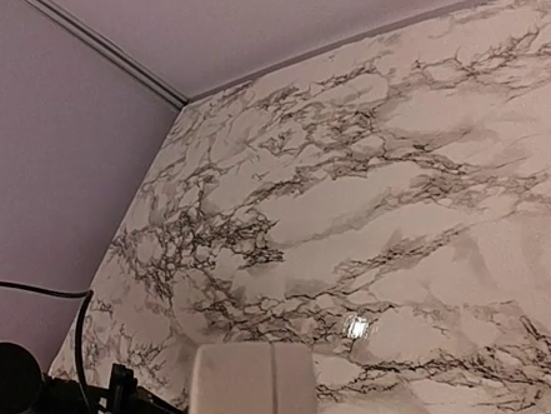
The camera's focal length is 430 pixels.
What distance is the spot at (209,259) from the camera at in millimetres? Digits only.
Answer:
553
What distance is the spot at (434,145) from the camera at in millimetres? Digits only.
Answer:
375
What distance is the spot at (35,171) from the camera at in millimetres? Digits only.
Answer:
824
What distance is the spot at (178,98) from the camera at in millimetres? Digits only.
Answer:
1013
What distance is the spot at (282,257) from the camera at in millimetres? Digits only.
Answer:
452
